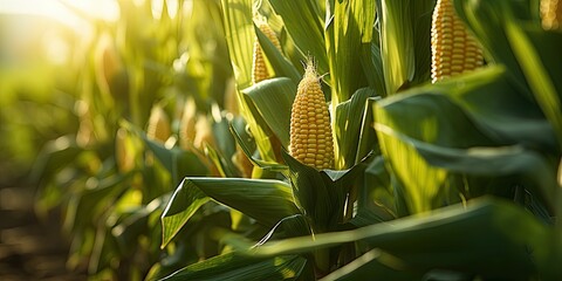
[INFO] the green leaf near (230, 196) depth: 64.8 in
